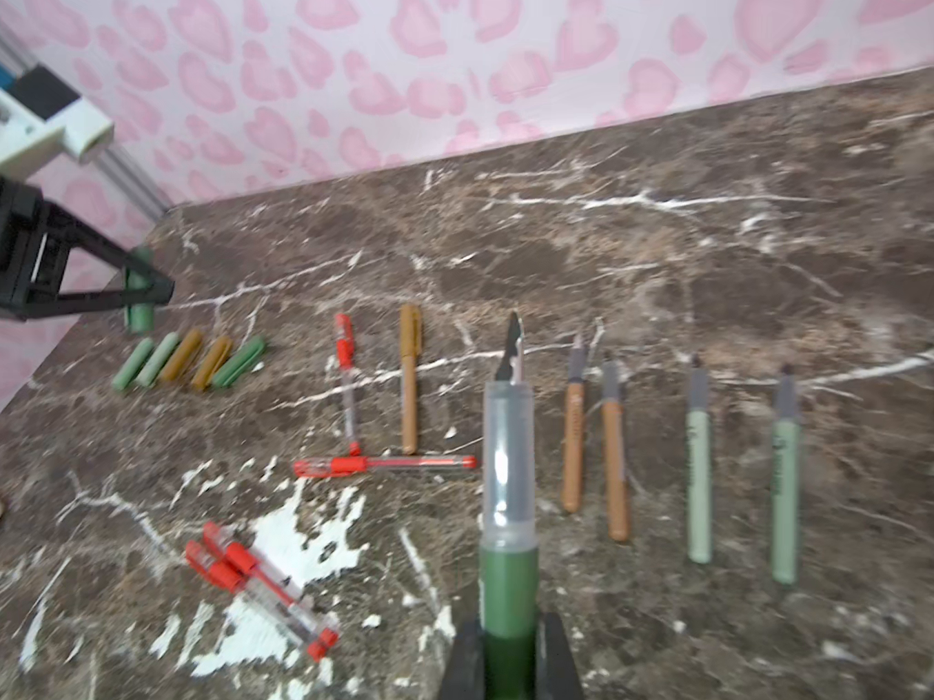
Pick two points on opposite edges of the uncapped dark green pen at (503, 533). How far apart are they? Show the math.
True size ~ 1.0 cm
Opposite edges: (481, 533), (535, 533)
Size in pixels = 535 - 481 = 54 px
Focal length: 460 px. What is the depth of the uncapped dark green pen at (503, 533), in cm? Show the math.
Distance from the camera = focal length * true size / size in pixels = 460 * 1.0 / 54 = 8.5 cm
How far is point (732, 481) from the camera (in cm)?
26.7
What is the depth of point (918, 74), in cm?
41.0
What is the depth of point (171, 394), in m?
0.468
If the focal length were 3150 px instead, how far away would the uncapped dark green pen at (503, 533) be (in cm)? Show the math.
Distance from the camera = focal length * true size / size in pixels = 3150 * 1.0 / 54 = 58.3 cm
